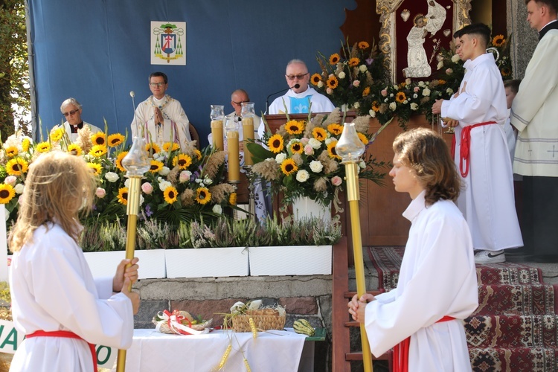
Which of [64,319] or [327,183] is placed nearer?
[64,319]

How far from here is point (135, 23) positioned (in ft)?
31.1

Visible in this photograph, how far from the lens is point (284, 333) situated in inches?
188

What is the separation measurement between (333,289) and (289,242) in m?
0.58

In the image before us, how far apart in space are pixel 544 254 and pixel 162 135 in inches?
192

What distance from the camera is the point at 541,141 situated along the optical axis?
6031 millimetres

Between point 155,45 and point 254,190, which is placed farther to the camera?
point 155,45

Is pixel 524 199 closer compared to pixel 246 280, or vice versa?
pixel 246 280

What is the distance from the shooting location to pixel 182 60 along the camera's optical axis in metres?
9.52

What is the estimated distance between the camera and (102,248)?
5371 millimetres

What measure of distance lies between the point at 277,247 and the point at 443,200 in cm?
206

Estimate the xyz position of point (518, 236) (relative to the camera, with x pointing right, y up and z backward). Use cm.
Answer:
(182, -39, -571)

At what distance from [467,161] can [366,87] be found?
2316 mm

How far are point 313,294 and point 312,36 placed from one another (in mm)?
4982

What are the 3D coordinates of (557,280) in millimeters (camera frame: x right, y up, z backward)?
(1962, -668, -5277)

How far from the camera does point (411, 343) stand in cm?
325

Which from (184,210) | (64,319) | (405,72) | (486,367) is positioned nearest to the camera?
(64,319)

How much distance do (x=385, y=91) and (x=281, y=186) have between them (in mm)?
2690

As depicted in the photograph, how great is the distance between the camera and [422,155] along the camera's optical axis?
10.7 ft

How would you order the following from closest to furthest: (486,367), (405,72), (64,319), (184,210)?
1. (64,319)
2. (486,367)
3. (184,210)
4. (405,72)

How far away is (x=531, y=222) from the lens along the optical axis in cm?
650

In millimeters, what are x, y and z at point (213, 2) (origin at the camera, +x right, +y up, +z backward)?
(-832, 2318, -9469)

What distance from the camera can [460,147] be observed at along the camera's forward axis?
597 cm
